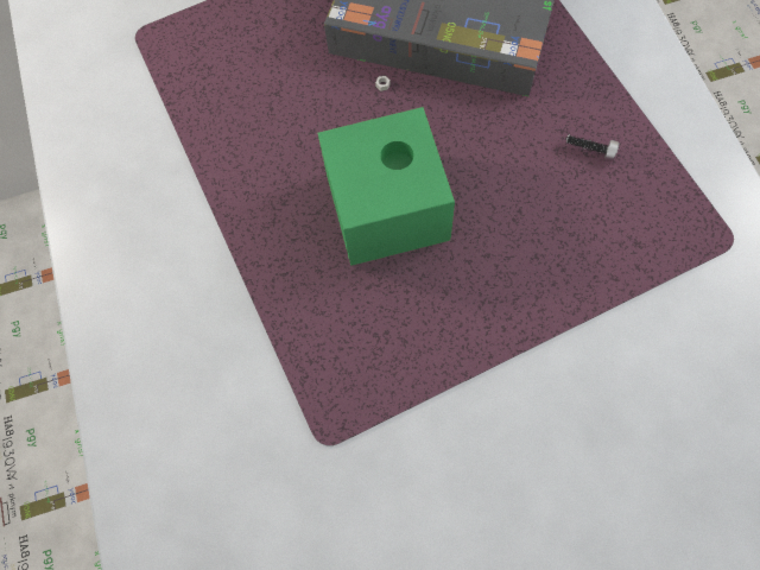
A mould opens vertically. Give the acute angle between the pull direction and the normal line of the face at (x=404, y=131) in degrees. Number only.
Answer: 0
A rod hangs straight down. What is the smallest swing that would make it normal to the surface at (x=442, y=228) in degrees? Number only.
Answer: 90
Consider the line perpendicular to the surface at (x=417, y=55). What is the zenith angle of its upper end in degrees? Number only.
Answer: 90
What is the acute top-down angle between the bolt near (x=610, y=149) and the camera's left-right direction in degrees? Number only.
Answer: 20
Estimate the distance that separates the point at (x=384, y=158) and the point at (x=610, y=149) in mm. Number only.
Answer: 166
